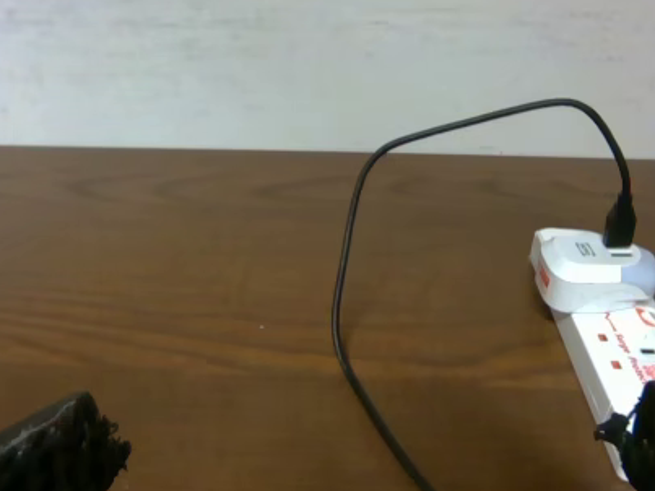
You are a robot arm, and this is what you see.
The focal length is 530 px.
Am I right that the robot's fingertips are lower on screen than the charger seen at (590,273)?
Yes.

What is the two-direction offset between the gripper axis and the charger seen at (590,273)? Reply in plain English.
It's 13.9 centimeters right and 7.6 centimeters down.

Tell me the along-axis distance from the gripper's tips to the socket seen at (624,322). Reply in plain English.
It's 19.8 centimeters.

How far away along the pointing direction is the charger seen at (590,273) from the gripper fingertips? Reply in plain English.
21.1 centimeters in the pointing direction.

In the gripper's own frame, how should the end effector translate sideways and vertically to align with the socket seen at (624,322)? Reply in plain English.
The gripper should go 16.0 centimeters right and 10.2 centimeters down.

